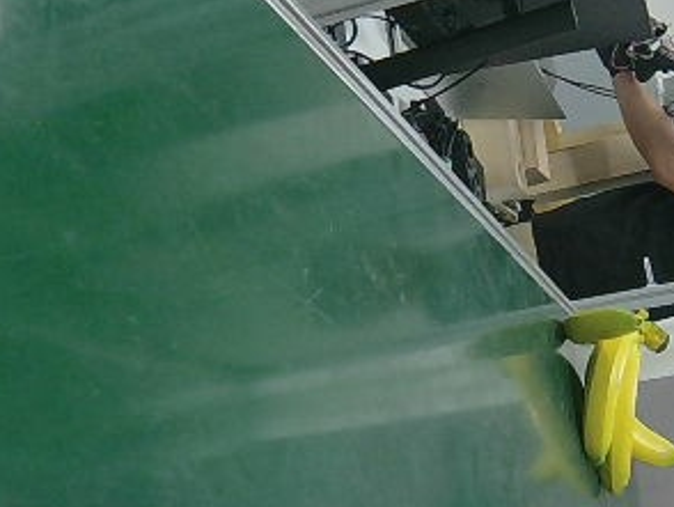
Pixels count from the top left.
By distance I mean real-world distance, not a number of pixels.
Judging from the image, how far is the point at <461, 498> from the point at <468, 248>?
217 millimeters

What distance separates the point at <468, 248> from the camera?
801 millimeters

Tell me the distance between the camera and the point at <461, 498>.
654 millimeters

Based on this photo, what's the distance between the point at <505, 414> and the point at <301, 345>?
381 millimeters

In this picture, how far from the camera is the point at <505, 414>?
807 millimeters

Less than 800 millimeters from the camera: is that where the point at <301, 345> is?
yes

